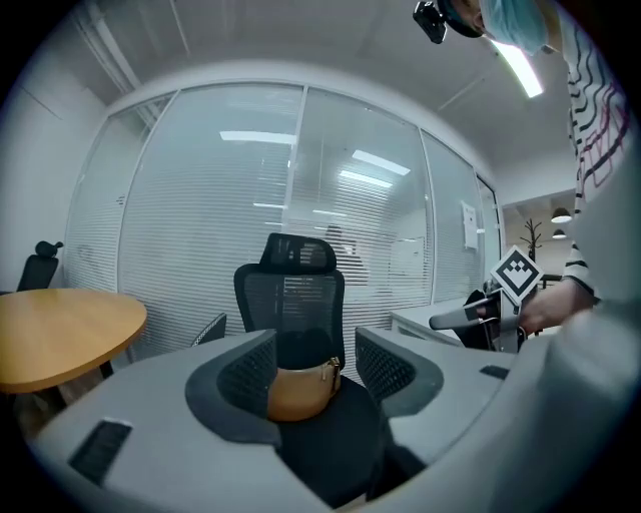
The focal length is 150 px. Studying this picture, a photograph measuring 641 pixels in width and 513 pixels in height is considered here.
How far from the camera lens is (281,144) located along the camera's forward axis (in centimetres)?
77.5

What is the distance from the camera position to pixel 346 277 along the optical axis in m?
0.838

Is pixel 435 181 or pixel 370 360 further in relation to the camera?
pixel 435 181

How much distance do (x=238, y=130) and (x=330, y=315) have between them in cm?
120.1

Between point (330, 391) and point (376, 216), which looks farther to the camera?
point (376, 216)

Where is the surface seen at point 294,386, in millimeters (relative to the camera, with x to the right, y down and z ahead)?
(-89, 447, 421)

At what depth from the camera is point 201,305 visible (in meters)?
0.638

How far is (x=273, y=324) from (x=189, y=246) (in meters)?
0.585

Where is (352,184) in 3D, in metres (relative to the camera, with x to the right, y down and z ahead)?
(0.192, -0.440, 0.872)

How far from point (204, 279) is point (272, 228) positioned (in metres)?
0.436

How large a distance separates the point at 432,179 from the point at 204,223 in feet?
5.633

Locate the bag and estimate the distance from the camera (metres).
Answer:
(299, 388), 0.423 metres

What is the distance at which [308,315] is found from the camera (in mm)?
654

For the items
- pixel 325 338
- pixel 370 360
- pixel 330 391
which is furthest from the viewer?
pixel 325 338

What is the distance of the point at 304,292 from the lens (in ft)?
2.217

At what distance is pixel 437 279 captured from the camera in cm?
103.2

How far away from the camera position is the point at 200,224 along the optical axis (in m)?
0.654

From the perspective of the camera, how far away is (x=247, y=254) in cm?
71.7
